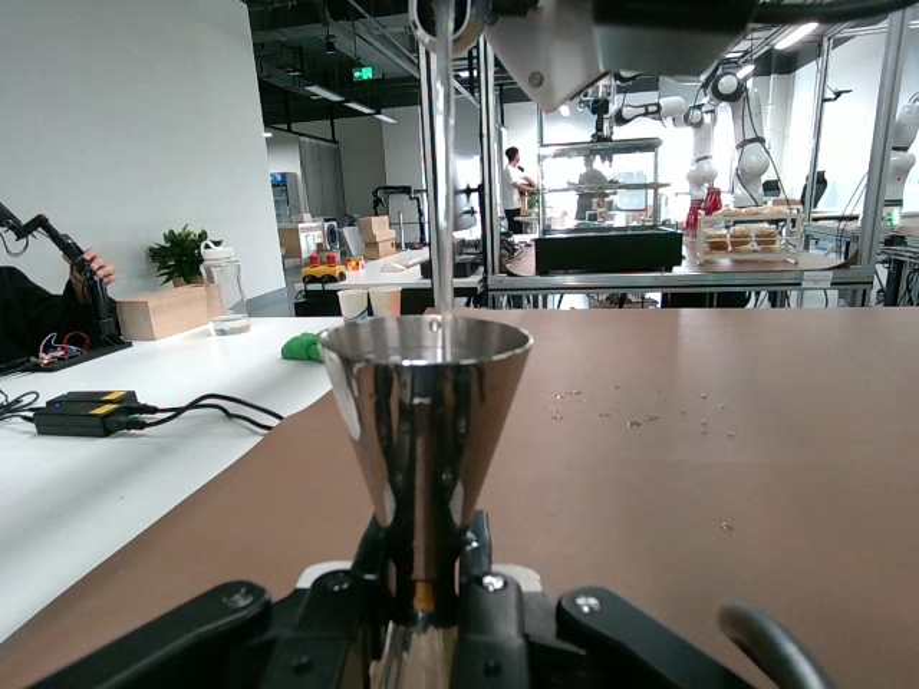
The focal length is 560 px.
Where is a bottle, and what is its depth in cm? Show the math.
Pixel: (221, 272)
Edges: (206, 289), (240, 284)
Apparent size = √((240 - 206)² + (289 - 284)²) = 34 px
Physical size ≈ 7.5 cm
Distance = focal length × physical size / apparent size = 560 × 7.5 / 34 = 123.5 cm
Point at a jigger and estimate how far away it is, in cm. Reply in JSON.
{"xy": [422, 383], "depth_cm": 11.5}
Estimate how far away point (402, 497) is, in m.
0.130
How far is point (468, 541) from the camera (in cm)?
14.9
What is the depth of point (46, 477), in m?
0.600
